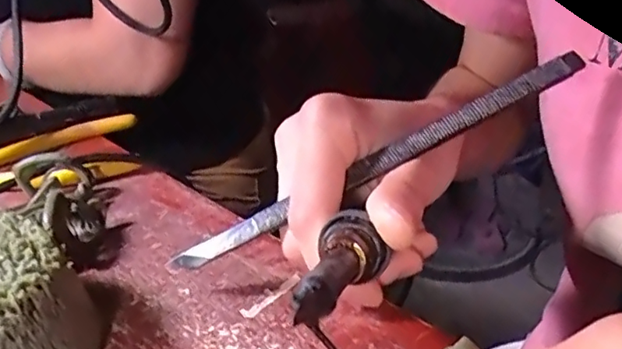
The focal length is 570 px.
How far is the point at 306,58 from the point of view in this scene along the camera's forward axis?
1.778 meters

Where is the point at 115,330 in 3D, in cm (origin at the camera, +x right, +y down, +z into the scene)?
(-7.3, 5.8, 21.2)

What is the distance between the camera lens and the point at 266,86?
164.4 cm

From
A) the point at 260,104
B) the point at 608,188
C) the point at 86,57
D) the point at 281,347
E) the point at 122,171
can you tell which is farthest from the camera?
the point at 260,104

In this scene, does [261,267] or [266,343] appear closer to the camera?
[266,343]

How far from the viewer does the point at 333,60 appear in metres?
1.810

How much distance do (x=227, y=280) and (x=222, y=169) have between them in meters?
0.462

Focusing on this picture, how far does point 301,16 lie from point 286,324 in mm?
1764

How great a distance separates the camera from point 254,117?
1618mm

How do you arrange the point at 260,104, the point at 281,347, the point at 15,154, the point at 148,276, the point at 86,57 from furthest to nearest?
1. the point at 260,104
2. the point at 86,57
3. the point at 15,154
4. the point at 148,276
5. the point at 281,347

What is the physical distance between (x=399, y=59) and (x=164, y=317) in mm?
1767

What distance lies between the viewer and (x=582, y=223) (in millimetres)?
236

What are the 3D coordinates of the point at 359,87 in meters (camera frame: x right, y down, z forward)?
(0.158, -0.281, 1.843)

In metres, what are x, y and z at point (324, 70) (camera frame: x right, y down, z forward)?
(0.043, -0.327, 1.790)

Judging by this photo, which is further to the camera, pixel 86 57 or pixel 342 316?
pixel 86 57

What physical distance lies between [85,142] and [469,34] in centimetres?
27.2

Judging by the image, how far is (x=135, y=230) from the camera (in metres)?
0.276

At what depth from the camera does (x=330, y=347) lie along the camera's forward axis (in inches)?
7.61

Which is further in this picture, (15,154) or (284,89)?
(284,89)

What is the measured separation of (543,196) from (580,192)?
0.498 feet

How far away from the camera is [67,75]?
49.9cm

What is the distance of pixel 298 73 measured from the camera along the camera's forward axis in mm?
1739

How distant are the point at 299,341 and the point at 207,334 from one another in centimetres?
3.4
